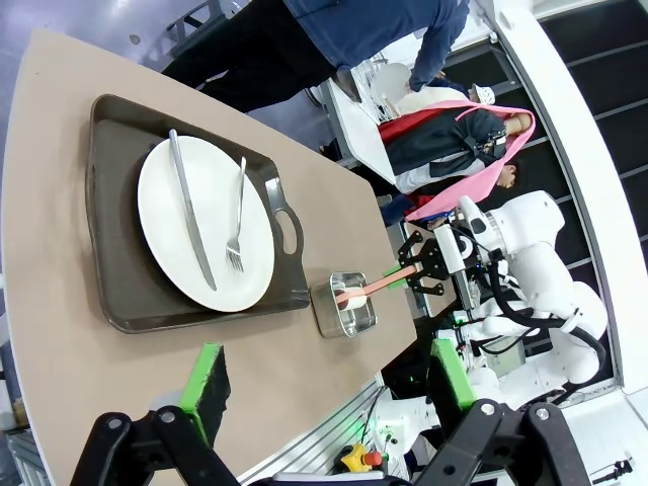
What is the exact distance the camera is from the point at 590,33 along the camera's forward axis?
318.3 centimetres

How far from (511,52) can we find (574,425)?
15.257 feet

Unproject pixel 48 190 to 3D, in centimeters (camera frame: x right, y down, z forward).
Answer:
(-28.0, -5.9, 29.8)

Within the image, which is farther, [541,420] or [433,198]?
[433,198]

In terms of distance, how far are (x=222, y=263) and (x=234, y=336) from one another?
0.101 metres

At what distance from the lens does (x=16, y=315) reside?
0.238m

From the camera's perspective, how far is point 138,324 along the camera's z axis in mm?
350

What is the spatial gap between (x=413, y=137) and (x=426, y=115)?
199 mm

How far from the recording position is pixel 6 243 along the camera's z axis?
0.245 meters

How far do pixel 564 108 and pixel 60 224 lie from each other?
478.7 centimetres

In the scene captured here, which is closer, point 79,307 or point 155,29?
point 79,307

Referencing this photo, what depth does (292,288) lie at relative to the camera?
0.637 meters

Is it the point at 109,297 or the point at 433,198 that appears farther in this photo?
the point at 433,198

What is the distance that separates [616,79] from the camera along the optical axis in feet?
10.151

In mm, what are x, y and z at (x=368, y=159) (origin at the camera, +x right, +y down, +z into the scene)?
(186, -368, 1486)

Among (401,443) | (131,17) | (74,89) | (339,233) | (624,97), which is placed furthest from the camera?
(624,97)

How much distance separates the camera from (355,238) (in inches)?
39.46

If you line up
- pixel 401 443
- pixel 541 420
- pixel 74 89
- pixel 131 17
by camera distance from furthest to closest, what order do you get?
pixel 131 17, pixel 401 443, pixel 74 89, pixel 541 420

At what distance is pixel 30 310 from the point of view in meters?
0.253

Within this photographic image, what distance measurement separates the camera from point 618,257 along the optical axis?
3.255 m

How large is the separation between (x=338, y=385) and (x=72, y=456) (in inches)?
20.35

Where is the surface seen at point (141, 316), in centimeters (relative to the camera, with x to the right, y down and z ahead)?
(-19.7, 7.4, 36.1)

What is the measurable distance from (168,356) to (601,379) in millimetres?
5127
